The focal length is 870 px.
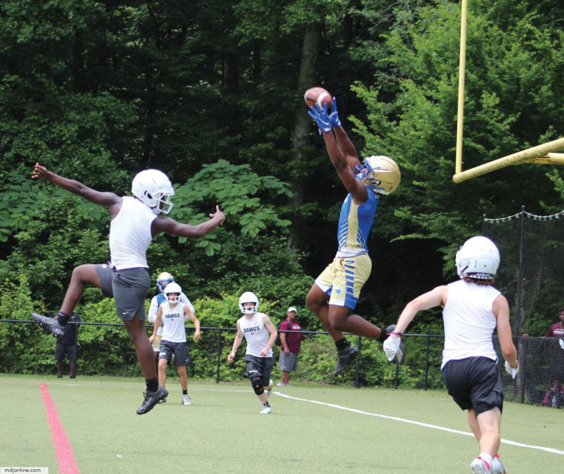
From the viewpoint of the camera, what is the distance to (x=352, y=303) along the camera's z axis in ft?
25.8

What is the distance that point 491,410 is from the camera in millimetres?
6625

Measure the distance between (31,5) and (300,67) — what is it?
443 inches

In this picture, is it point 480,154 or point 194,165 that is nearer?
point 480,154

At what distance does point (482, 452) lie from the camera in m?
6.22

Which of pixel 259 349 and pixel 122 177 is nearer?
pixel 259 349

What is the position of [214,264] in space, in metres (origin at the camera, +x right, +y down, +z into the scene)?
(-2.33, 0.93, 30.09)

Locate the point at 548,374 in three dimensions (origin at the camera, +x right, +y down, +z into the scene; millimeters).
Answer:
(5588, 2871, 18312)

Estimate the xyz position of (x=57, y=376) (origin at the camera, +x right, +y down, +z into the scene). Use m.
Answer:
(-6.03, 3.74, 23.47)

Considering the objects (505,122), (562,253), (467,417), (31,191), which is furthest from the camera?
(31,191)

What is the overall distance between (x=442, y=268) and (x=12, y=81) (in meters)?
16.7

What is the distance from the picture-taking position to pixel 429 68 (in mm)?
24719

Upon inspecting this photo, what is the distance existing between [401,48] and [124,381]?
12.7 metres

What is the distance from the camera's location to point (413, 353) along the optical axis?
25.3 m

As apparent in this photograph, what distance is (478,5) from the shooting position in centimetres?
2358

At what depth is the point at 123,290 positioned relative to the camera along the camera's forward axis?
793cm

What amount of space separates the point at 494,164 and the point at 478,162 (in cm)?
1047

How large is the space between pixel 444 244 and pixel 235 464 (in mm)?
25218

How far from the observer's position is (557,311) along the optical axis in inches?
714

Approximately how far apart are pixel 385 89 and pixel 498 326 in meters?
22.8

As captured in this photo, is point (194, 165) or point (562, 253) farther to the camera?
point (194, 165)

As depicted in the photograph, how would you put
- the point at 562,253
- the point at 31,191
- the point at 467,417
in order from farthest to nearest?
the point at 31,191 → the point at 562,253 → the point at 467,417

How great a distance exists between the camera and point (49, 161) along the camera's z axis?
93.8 feet
